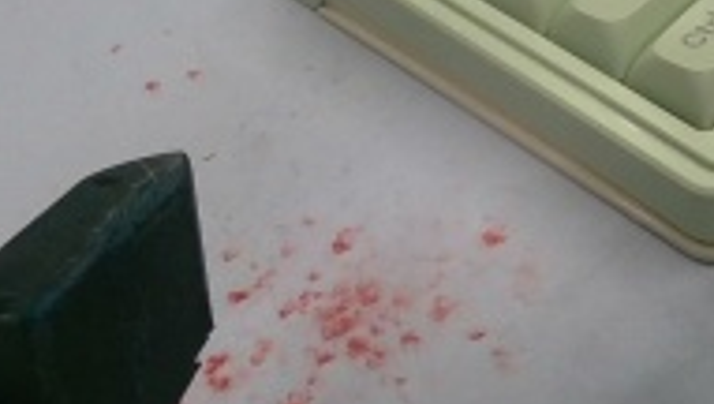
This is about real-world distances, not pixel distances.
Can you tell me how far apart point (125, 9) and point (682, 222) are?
0.176 metres

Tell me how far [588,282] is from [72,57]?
6.51 inches

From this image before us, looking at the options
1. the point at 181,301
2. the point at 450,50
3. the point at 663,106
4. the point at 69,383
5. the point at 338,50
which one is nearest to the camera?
the point at 69,383

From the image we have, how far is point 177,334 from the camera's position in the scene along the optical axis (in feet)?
0.329

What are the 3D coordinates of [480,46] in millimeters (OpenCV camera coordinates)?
(24, -30, 155)

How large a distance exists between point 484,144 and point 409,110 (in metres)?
0.022

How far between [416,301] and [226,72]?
0.091 meters

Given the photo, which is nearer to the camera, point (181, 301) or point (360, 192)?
point (181, 301)

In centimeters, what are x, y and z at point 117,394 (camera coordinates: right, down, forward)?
(-2.4, 2.0, 8.5)

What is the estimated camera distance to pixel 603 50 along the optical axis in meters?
0.140

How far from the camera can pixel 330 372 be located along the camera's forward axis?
0.504 ft

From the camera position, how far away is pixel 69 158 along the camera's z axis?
0.217 metres

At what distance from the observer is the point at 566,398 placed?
0.134m

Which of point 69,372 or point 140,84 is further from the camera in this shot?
point 140,84

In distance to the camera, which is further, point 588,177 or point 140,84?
point 140,84

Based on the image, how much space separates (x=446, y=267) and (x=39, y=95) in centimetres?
13.8

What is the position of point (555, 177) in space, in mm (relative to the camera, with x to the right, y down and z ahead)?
(40, -5, 160)

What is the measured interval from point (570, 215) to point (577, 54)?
0.031m

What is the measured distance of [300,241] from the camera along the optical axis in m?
0.174

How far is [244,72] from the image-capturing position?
0.698 feet

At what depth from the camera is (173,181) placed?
0.102 metres

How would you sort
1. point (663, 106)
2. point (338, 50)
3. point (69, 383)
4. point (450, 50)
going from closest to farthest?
point (69, 383) → point (663, 106) → point (450, 50) → point (338, 50)

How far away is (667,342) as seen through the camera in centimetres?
13.2
